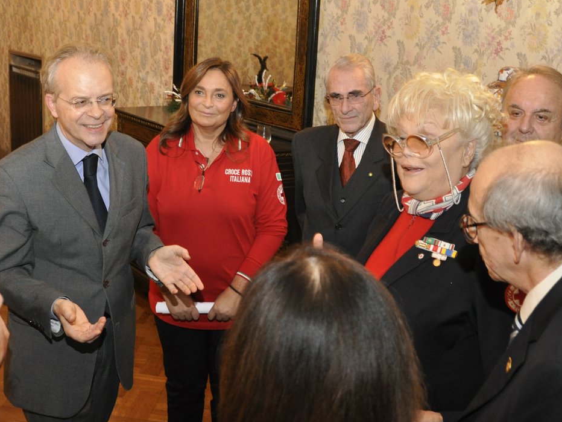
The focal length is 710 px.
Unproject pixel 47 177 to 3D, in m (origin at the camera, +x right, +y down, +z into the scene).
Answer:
(-0.74, -0.11, 2.24)

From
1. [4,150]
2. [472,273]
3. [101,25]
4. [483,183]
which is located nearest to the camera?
[483,183]

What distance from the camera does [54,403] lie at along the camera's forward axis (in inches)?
89.0

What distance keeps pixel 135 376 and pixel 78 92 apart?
2249 mm

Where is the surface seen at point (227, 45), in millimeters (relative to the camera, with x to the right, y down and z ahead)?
(-400, -1239, 5311)

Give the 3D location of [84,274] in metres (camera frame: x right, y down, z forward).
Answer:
(-0.64, 0.21, 2.31)

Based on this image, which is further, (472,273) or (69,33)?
(69,33)

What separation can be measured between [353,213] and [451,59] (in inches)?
44.4

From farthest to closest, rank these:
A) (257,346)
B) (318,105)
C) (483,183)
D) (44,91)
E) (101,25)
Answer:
(101,25)
(318,105)
(44,91)
(483,183)
(257,346)

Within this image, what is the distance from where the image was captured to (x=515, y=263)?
1.58 metres

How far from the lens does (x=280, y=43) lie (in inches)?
186

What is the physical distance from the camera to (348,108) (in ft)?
10.4

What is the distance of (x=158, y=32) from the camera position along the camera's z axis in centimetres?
609

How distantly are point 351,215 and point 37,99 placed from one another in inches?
253

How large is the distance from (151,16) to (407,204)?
455 cm

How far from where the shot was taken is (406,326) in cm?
122

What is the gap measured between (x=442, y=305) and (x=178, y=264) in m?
0.94

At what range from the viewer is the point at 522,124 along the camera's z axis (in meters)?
2.88

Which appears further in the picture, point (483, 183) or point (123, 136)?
point (123, 136)

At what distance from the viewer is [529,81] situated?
2.92 meters

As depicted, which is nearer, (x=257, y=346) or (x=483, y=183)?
(x=257, y=346)

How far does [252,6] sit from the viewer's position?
499 cm

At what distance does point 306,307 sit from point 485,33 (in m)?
2.73
